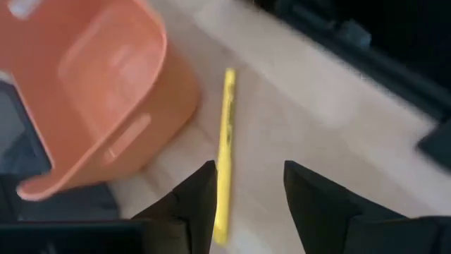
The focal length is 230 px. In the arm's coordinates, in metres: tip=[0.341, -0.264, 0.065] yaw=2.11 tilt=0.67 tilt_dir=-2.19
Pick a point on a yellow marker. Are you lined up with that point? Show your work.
Yellow marker: pixel (225, 141)
Going straight down, the gripper lands at: (268, 176)
Offset right in the image ≈ -0.033 m
Offset up in the image ≈ 0.029 m
Image right, in the arm's axes = (cos(yaw), sin(yaw)) = (cos(2.11), sin(2.11)) = (-0.513, 0.858)
Image up, in the arm's axes = (-sin(yaw), cos(yaw)) = (-0.858, -0.513)
Move = offset right × image right + offset up × image up = -0.033 × (-0.513, 0.858) + 0.029 × (-0.858, -0.513) = (-0.008, -0.043) m
New position = tip + move = (0.341, -0.264) + (-0.008, -0.043) = (0.333, -0.307) m
Distance to move = √((-0.008)² + (-0.043)²) = 0.044 m
Lined up (within 0.02 m)? 0.044 ≥ 0.02, so no
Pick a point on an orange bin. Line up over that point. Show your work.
Orange bin: pixel (92, 92)
Going straight down, the gripper lands at: (268, 176)
Offset right in the image ≈ -0.189 m
Offset up in the image ≈ 0.095 m
Image right, in the arm's axes = (cos(yaw), sin(yaw)) = (cos(2.11), sin(2.11)) = (-0.513, 0.858)
Image up, in the arm's axes = (-sin(yaw), cos(yaw)) = (-0.858, -0.513)
Move = offset right × image right + offset up × image up = -0.189 × (-0.513, 0.858) + 0.095 × (-0.858, -0.513) = (0.015, -0.211) m
New position = tip + move = (0.341, -0.264) + (0.015, -0.211) = (0.356, -0.475) m
Distance to move = √(0.015² + (-0.211)²) = 0.212 m
Lined up before the move (within 0.02 m)? 0.212 ≥ 0.02, so no
